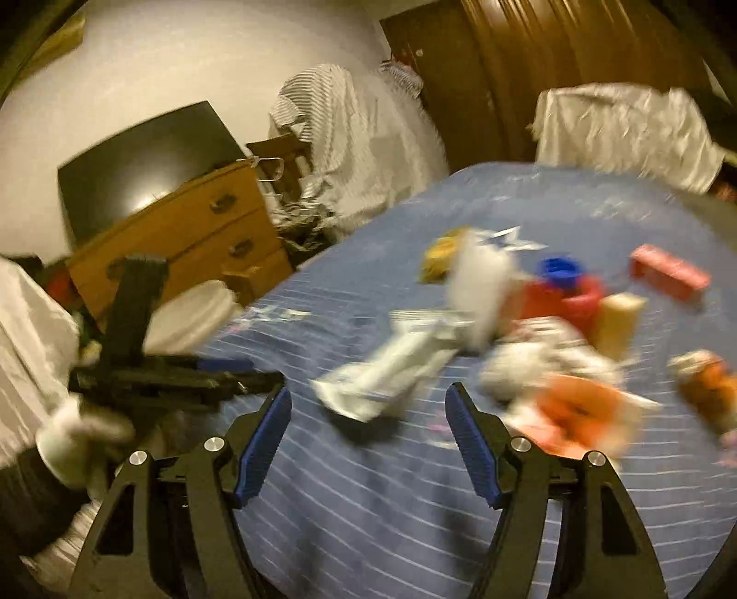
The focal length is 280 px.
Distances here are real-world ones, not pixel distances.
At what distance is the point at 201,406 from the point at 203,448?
0.125m

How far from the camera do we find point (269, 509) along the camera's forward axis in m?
0.170

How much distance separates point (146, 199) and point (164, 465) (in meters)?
1.193

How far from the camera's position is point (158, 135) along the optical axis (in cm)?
79.7

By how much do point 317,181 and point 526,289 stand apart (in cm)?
128.6

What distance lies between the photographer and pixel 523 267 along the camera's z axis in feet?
1.139

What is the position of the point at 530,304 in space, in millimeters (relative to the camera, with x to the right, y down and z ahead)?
(141, -10, 220)

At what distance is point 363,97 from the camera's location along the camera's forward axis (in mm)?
1271

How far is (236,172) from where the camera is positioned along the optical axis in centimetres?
85.6

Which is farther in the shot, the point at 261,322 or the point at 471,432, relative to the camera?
the point at 261,322

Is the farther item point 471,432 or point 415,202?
point 415,202

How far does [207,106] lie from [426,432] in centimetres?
159.0

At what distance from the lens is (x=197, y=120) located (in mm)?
915

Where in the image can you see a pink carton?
(667,272)

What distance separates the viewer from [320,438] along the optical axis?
0.215 meters

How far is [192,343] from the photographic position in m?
0.405

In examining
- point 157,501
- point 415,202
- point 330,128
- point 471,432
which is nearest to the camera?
point 157,501

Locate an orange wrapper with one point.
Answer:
(580, 409)

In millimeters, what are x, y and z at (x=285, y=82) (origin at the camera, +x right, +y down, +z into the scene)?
(-501, -1402, 1218)
